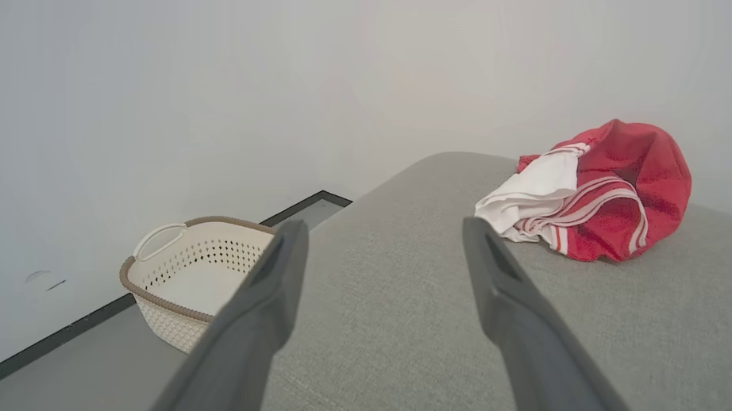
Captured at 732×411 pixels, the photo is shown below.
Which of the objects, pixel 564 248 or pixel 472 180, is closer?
pixel 564 248

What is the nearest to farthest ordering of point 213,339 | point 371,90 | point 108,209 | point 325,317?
1. point 213,339
2. point 325,317
3. point 108,209
4. point 371,90

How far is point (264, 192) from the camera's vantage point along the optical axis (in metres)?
1.034

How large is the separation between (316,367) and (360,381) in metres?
0.036

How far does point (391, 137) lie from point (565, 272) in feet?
2.184

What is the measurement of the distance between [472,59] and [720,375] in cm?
65.2

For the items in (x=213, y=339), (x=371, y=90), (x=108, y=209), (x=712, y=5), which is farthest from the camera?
(x=371, y=90)

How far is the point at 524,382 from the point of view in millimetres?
69

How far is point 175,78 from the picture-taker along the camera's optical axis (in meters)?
0.729

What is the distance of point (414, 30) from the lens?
0.803 metres

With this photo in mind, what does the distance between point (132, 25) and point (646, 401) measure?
0.820 m

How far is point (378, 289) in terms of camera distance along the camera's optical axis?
0.360 metres

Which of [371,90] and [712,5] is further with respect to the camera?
[371,90]

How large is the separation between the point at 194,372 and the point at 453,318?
288 millimetres

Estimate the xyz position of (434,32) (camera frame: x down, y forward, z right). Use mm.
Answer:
(-362, 779, 142)

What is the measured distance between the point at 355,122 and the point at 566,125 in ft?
1.689

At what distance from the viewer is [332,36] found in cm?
93.1

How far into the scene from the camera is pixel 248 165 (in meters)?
0.954

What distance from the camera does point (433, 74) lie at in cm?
82.7

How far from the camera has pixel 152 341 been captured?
73.4cm

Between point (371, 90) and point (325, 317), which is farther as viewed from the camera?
point (371, 90)

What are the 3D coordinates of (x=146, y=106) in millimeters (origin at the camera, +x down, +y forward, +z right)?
(-179, 706, -398)

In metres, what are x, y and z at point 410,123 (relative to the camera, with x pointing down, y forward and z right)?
(-0.198, 0.923, 0.106)
